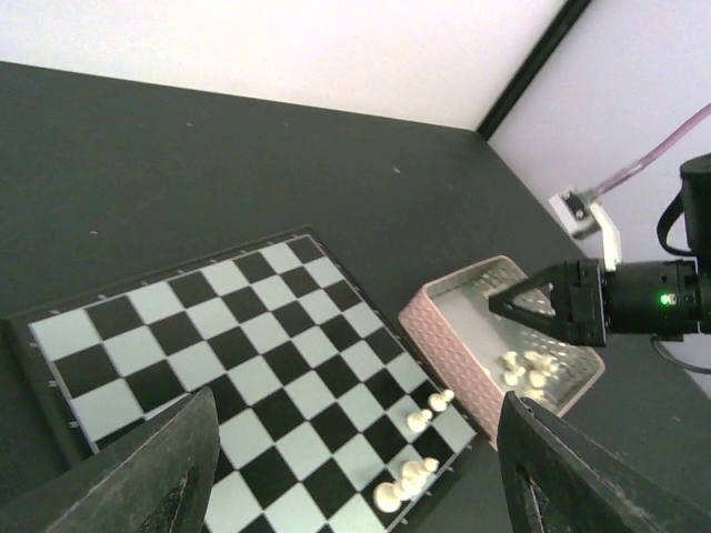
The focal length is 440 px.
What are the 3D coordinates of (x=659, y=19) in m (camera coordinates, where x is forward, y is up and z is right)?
(0.684, 0.398, 0.481)

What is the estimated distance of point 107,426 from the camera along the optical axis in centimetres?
27.3

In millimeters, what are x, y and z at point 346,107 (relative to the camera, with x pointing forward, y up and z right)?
(757, 284, -19)

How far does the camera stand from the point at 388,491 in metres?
0.31

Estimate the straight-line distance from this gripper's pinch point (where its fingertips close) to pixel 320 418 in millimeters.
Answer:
257

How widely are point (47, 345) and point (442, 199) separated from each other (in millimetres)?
531

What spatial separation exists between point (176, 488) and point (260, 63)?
655 mm

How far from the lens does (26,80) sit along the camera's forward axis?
465mm

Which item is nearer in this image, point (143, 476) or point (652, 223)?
point (143, 476)

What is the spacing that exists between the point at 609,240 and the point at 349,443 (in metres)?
0.26

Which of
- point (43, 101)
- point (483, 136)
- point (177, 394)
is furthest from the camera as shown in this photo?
point (483, 136)

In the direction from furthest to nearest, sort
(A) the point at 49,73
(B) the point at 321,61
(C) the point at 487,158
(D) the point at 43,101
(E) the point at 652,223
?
(C) the point at 487,158, (E) the point at 652,223, (B) the point at 321,61, (A) the point at 49,73, (D) the point at 43,101

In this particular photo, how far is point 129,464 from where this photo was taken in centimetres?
6.2

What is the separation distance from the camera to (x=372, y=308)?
0.44 m

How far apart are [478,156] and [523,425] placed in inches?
32.13

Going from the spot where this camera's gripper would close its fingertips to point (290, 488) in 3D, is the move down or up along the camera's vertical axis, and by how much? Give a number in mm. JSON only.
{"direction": "down", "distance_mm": 116}

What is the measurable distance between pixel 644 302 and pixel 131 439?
344 millimetres

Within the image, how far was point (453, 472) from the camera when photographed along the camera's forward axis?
13.98 inches

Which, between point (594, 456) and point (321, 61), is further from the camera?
point (321, 61)

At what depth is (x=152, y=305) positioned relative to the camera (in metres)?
0.34

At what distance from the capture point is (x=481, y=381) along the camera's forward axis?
15.68 inches

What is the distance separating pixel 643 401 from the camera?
1.812ft

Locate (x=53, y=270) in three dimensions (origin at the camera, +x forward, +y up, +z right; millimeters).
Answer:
(340, -1, -240)

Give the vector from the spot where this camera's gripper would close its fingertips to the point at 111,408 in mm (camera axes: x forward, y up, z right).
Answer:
(185, -57, -161)

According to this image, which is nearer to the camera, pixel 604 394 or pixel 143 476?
pixel 143 476

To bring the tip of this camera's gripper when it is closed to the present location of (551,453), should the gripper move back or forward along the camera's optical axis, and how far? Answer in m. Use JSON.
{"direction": "back", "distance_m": 0.027}

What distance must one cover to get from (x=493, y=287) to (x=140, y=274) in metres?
0.41
